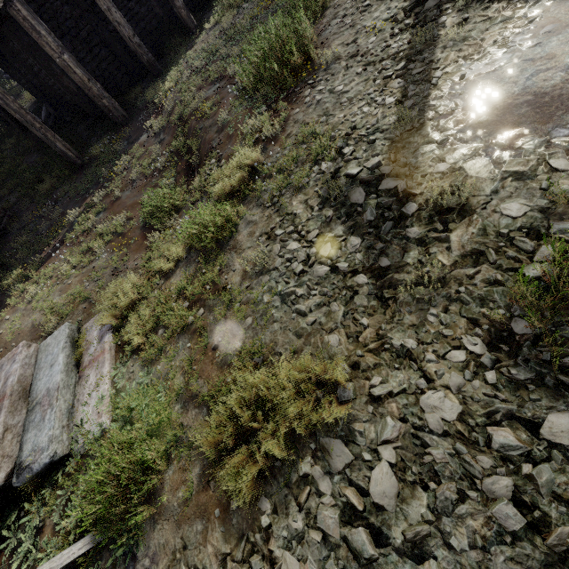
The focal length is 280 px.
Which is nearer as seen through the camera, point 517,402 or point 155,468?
point 517,402

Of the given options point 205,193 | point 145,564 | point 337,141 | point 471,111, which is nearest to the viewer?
point 145,564

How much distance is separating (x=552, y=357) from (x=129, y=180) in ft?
33.4

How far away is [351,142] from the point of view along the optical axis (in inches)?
161

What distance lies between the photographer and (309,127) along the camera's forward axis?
179 inches

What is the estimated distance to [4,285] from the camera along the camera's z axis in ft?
25.5

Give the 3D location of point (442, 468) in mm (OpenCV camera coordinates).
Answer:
(1130, 1321, 2037)

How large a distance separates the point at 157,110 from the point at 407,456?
12.2 meters

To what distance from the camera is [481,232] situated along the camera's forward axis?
2.65 m

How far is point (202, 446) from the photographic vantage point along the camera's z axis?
301 cm

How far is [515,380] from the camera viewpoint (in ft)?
6.70

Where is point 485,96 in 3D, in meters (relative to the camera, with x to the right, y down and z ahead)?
(2.35, -2.20, 3.32)

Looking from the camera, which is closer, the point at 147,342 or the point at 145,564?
the point at 145,564

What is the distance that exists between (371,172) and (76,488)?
16.9 ft

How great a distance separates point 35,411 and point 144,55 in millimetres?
12346

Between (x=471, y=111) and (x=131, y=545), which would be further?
(x=471, y=111)

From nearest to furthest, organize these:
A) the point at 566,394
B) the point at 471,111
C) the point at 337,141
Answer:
the point at 566,394, the point at 471,111, the point at 337,141

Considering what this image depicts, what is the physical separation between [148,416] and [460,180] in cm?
444

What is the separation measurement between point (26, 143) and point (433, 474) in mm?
19919

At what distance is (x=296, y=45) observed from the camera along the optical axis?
18.9 feet

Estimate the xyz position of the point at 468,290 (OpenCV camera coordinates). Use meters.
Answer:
(1.61, 0.05, 2.48)

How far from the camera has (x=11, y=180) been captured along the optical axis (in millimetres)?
12516

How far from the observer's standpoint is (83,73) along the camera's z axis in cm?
966
